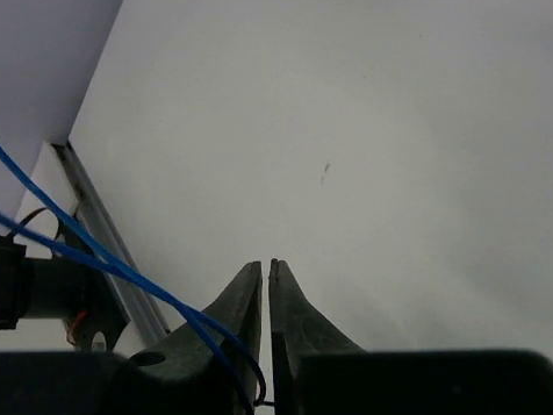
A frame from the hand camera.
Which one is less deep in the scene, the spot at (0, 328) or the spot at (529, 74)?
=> the spot at (529, 74)
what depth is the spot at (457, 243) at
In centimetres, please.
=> 21.8 centimeters
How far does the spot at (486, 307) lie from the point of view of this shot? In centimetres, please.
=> 20.4 centimeters
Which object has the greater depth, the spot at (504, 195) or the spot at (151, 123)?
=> the spot at (151, 123)
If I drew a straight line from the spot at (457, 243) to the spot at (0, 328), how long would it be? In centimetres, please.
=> 39.6 centimeters
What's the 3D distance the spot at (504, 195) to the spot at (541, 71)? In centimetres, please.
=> 5.8 centimeters
